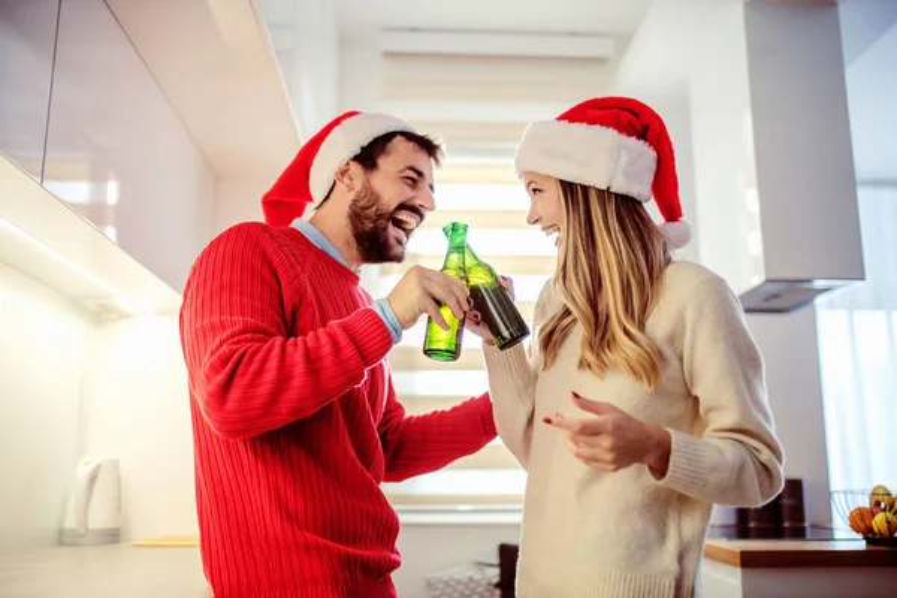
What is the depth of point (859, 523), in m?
2.041
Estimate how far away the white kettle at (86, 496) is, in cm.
195.8
